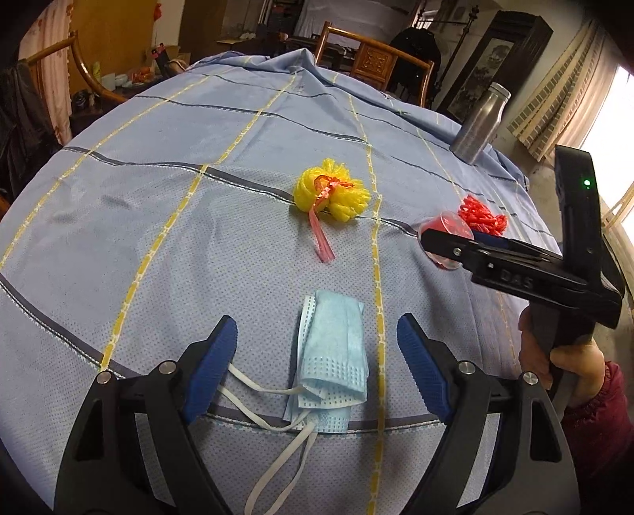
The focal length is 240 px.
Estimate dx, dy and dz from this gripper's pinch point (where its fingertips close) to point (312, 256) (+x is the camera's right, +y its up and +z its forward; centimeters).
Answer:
(-0.3, 3.3, 3.9)

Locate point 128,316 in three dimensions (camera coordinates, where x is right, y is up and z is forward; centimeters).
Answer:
(-10.6, -3.5, 10.4)

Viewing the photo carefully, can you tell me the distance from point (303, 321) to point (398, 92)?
254.3 cm

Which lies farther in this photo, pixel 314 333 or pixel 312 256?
pixel 312 256

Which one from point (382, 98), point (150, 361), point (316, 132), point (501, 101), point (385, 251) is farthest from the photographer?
point (382, 98)

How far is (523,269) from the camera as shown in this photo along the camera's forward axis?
0.104 meters

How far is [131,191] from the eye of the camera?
0.153m

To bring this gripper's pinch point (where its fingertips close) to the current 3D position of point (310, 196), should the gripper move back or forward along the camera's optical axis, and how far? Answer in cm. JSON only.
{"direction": "forward", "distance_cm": 3.7}

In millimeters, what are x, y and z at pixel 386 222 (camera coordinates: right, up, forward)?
(63, 29, 215)

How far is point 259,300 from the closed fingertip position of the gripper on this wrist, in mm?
36

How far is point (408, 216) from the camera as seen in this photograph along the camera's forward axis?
233 millimetres

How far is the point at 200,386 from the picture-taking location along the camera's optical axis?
0.221 ft

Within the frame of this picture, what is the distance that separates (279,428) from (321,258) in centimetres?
11.2

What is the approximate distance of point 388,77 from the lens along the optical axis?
2.933ft

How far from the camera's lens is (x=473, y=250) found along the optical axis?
0.133 m

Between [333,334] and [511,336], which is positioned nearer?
[333,334]

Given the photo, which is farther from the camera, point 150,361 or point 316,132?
point 316,132

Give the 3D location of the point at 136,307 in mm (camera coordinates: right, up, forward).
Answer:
(-104, -30, 109)

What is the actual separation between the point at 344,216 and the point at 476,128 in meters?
0.458

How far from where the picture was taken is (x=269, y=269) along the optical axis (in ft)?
0.501

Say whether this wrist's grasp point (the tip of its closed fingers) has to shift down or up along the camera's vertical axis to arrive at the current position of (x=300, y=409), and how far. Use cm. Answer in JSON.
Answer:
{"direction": "down", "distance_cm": 4.0}

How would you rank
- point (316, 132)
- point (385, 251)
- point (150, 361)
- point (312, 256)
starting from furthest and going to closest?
point (316, 132), point (385, 251), point (312, 256), point (150, 361)

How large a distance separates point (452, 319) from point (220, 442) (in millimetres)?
183

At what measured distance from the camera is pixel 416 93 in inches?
70.89

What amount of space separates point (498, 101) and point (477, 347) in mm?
502

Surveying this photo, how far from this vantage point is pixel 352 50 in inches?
114.56

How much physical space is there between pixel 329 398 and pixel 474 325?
0.496 feet
